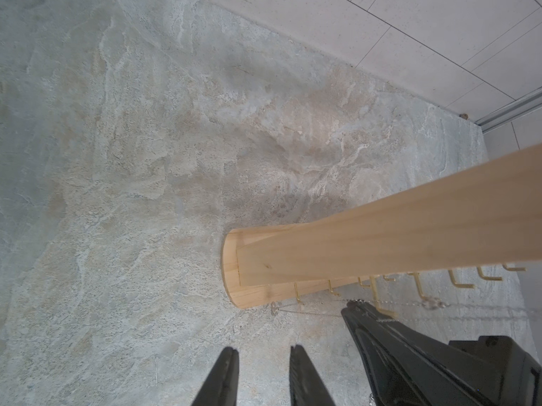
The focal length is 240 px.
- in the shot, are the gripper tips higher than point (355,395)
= yes
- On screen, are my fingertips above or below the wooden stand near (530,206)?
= below
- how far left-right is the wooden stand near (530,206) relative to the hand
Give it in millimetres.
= right: 69
